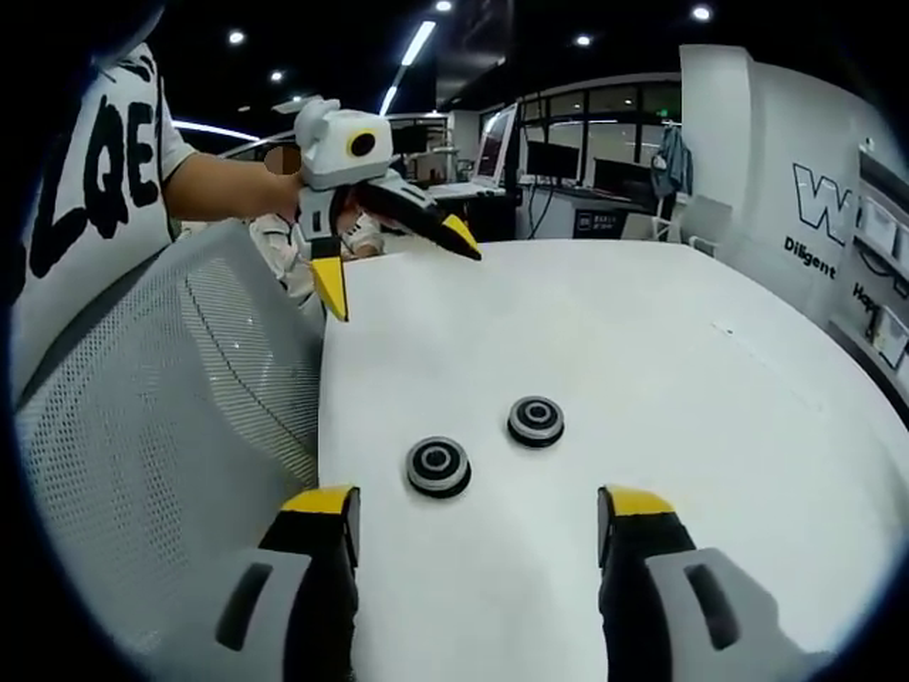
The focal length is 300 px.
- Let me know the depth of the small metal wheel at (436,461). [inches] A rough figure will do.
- Roughly 7 inches from the viewpoint.
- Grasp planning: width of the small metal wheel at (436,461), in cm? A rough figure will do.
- I'd say 4 centimeters.
